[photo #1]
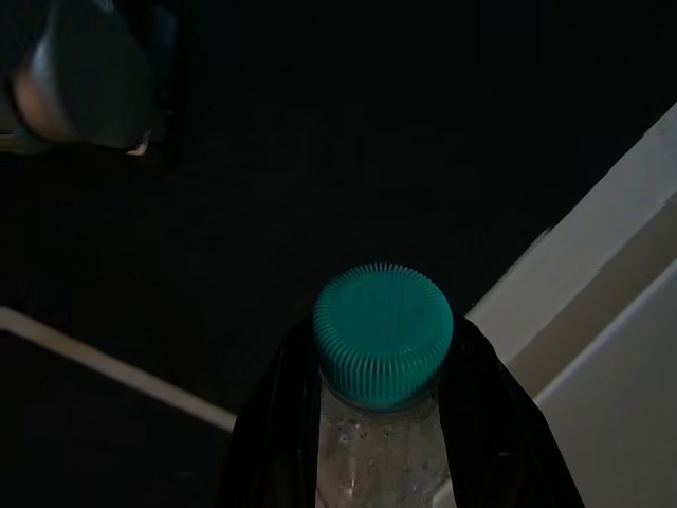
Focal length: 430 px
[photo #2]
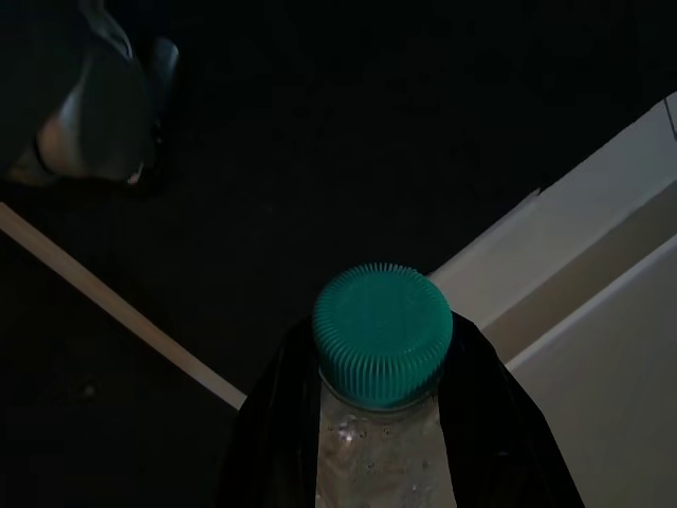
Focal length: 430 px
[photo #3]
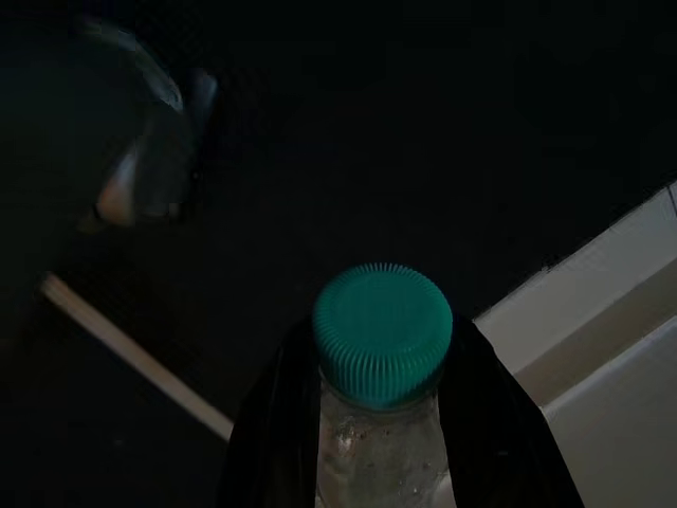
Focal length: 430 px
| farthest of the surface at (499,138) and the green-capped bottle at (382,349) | The surface at (499,138). |
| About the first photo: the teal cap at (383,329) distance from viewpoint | 3 inches. |
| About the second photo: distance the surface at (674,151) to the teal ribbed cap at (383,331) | 31 inches. |
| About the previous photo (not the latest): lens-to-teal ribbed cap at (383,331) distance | 3 inches. |
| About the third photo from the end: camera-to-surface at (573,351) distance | 27 inches. |
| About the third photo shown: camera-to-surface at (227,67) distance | 19 inches. |
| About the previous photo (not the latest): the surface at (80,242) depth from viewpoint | 21 inches. |
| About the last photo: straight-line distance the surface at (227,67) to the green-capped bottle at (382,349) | 19 inches. |
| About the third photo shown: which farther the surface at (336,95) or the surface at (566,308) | The surface at (566,308). |
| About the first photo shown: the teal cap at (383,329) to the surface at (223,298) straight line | 21 inches. |
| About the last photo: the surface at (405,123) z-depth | 21 inches. |
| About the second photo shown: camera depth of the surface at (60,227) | 21 inches. |
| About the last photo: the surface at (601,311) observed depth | 27 inches. |
